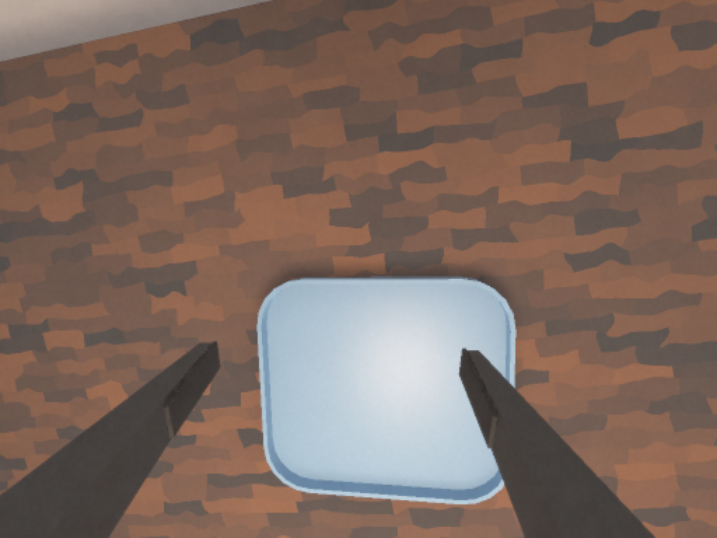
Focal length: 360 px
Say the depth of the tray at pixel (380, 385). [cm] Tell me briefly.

Roughly 41 cm.

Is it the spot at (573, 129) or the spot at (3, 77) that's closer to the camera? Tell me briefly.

The spot at (573, 129) is closest.

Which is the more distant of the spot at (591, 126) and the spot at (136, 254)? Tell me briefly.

It's the spot at (136, 254).

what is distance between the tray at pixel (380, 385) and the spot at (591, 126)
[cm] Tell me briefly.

Looks like 34 cm.

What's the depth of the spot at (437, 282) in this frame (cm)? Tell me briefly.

The camera is 37 cm from the spot at (437, 282).

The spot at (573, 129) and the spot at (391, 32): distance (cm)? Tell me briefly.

It comes to 21 cm.

